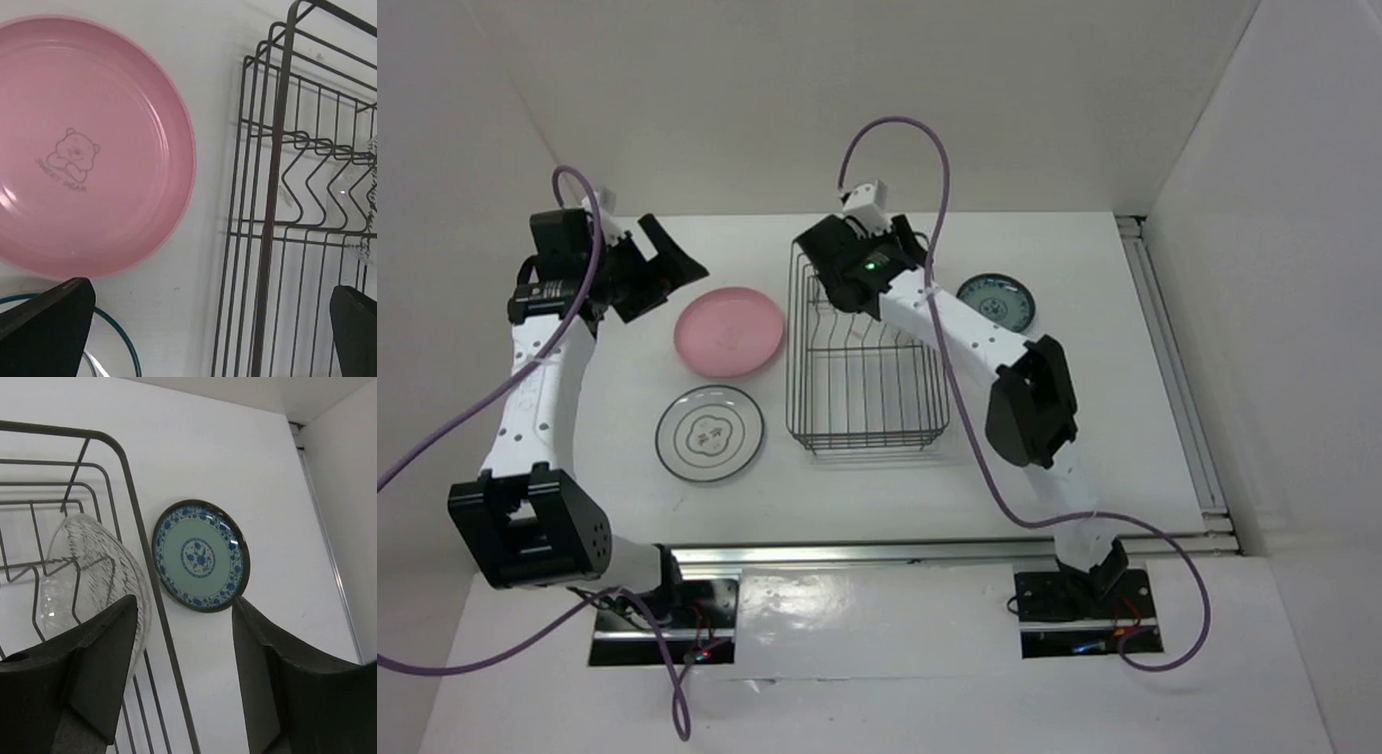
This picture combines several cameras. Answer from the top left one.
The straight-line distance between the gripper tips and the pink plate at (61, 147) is 9.8 in.
